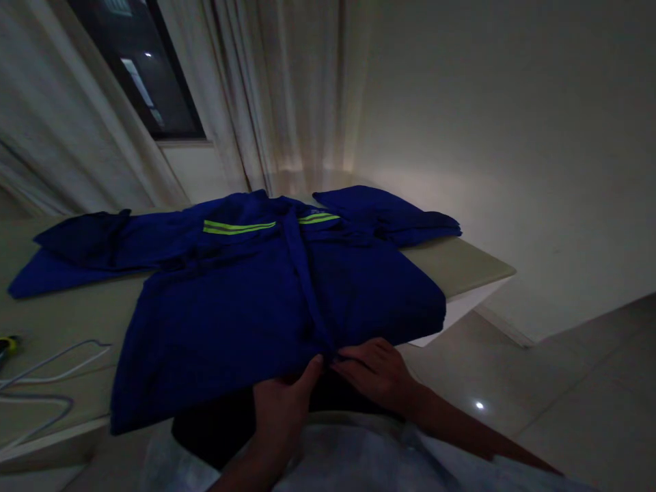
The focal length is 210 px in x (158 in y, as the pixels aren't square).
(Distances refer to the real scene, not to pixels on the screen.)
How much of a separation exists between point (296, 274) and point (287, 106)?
1.379 metres

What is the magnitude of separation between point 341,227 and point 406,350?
35.16 inches

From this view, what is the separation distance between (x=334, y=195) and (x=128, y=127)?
1.049m

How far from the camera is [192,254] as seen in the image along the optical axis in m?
0.531

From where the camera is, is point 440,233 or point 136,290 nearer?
point 136,290

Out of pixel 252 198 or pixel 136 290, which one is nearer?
pixel 136 290

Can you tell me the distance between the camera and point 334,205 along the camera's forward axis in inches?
30.91

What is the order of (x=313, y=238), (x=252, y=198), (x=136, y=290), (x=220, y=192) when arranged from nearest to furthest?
(x=136, y=290), (x=313, y=238), (x=252, y=198), (x=220, y=192)

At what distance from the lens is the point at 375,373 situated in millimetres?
295

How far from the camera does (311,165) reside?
60.82 inches

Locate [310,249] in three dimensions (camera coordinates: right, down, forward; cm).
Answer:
(-4.8, 1.3, 58.2)

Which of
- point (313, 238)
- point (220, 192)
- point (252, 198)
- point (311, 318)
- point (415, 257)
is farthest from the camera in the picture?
point (220, 192)

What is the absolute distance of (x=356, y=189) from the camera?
94.7 centimetres

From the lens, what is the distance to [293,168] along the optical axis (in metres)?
1.489

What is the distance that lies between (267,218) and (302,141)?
3.522 feet

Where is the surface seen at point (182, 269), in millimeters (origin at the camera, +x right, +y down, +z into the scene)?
(-330, 69, 494)

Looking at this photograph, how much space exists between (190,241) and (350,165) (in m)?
1.514

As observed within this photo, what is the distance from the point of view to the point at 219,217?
0.643m

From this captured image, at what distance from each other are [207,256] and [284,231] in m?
0.219

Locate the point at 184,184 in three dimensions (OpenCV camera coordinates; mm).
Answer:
(-910, -515, 1348)

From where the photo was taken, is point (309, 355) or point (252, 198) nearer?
point (309, 355)

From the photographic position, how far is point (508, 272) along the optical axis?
1.787ft

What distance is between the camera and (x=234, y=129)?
119.1 cm
